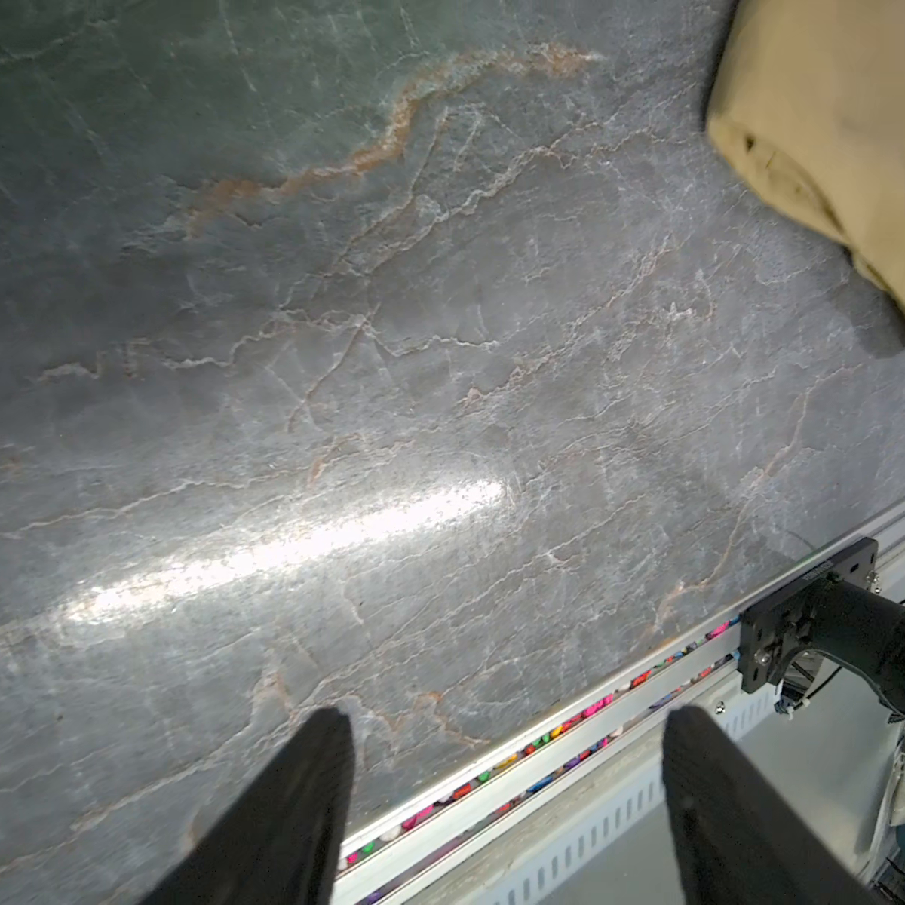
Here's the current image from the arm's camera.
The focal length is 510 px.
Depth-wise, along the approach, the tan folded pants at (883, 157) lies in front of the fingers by 28.6 centimeters.
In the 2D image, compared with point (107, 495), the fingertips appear lower.
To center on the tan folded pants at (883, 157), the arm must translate right.
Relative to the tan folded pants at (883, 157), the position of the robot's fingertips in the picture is lower.
